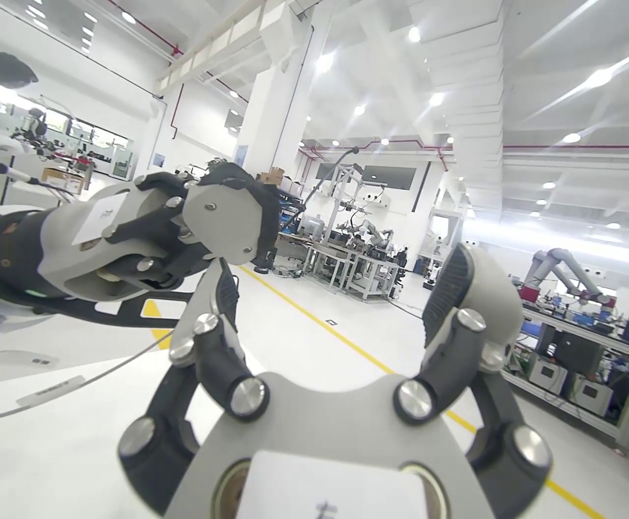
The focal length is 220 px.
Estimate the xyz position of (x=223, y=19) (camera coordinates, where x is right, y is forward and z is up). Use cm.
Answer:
(-264.1, 524.1, 534.7)

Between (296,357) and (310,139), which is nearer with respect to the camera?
(296,357)

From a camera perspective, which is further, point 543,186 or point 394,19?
point 543,186

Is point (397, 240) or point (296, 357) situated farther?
point (397, 240)

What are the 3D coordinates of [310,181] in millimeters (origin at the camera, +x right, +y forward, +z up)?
(-810, 7676, 2147)

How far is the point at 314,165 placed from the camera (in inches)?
306.61

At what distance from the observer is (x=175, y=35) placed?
5970 mm

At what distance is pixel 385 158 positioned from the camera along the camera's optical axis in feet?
25.765

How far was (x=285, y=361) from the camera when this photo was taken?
1720mm

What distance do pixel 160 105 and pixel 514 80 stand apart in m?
8.949

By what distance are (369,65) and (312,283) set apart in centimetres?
537.5

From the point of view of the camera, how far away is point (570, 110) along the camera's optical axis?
4938mm

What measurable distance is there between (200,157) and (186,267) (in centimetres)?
806.8

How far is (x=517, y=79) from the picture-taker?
16.098ft

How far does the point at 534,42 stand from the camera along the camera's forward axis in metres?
4.241

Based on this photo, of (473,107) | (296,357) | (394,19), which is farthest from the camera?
(473,107)

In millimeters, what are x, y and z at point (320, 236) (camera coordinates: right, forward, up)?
(-277, 4787, 144)

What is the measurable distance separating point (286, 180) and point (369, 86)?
338.1 cm

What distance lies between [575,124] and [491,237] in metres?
3.196

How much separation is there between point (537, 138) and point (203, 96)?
9.470 meters

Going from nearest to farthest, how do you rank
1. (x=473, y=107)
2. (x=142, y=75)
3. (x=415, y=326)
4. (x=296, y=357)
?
(x=296, y=357) < (x=415, y=326) < (x=473, y=107) < (x=142, y=75)

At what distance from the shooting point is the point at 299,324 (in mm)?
2406

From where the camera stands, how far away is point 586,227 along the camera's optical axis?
5.752 meters
